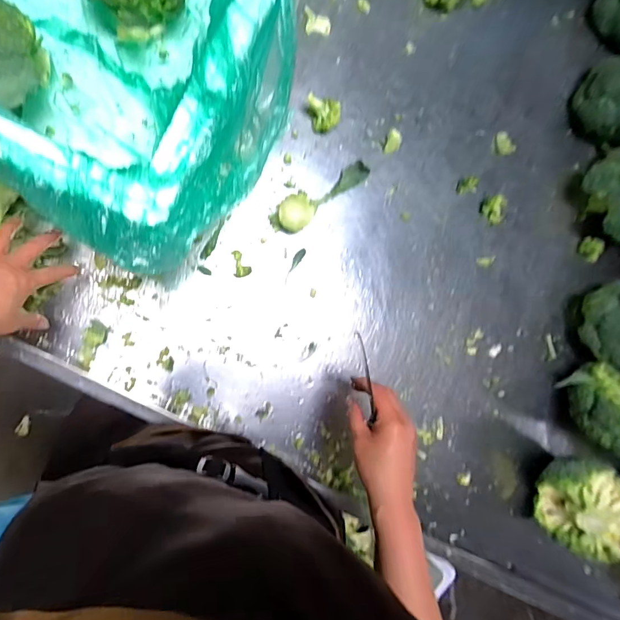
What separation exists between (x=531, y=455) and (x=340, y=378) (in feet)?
1.075

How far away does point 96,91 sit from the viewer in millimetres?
506

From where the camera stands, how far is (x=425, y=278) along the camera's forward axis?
664 mm

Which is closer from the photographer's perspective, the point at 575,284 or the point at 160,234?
the point at 160,234

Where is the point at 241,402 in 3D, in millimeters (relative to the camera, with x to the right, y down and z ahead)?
(-101, 129, 604)

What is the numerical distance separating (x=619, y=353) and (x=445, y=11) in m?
0.569

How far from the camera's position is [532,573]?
27.20 inches

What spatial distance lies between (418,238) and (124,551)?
0.561m

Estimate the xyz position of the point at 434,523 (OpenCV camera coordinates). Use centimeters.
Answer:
(17.6, 30.9, 67.8)

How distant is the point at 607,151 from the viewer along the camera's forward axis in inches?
27.12

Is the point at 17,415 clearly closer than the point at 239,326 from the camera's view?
No

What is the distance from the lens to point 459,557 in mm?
654

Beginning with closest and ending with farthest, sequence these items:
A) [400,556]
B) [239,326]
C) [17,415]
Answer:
[400,556]
[239,326]
[17,415]

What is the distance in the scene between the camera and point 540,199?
0.694 metres

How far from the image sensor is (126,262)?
35.7cm

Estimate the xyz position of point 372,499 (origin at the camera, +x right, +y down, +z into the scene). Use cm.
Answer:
(6.2, 19.8, 48.0)

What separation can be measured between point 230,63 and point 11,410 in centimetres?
126.0

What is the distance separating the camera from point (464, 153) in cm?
66.2

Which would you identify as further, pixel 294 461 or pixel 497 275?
pixel 497 275

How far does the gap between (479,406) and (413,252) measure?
0.252 m

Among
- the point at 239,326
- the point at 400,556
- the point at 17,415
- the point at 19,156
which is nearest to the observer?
the point at 19,156

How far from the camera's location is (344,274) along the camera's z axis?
0.629 m

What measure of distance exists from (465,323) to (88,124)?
61.2cm
